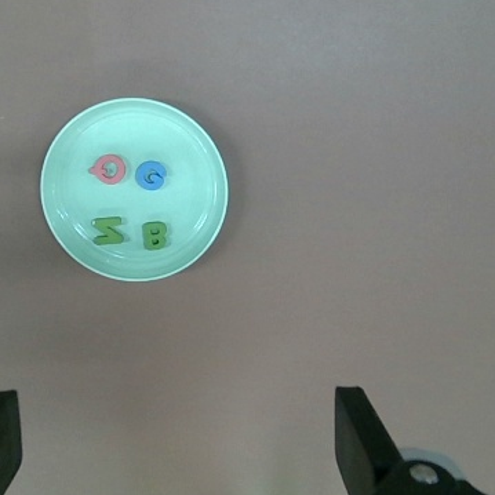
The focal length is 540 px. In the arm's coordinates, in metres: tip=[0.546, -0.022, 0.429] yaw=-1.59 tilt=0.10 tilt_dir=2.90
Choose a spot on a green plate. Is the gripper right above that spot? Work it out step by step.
Green plate: at (134, 181)
Spot straight below the gripper: (207, 175)
Offset right in the image ≈ -0.080 m
Offset up in the image ≈ -0.006 m
Image right, in the arm's axes = (cos(yaw), sin(yaw)) = (cos(-1.59), sin(-1.59)) = (-0.019, -1.000)
Image up, in the arm's axes = (-sin(yaw), cos(yaw)) = (1.000, -0.019)
Move = offset right · image right + offset up · image up = -0.080 · (-0.019, -1.000) + (-0.006) · (1.000, -0.019) = (-0.004, 0.080) m
New position = tip + move = (0.546, -0.022) + (-0.004, 0.080) = (0.542, 0.058) m
Length of the move = √((-0.004)² + 0.080²) = 0.080 m
Lined up (within 0.02 m)? 0.080 ≥ 0.02, so no
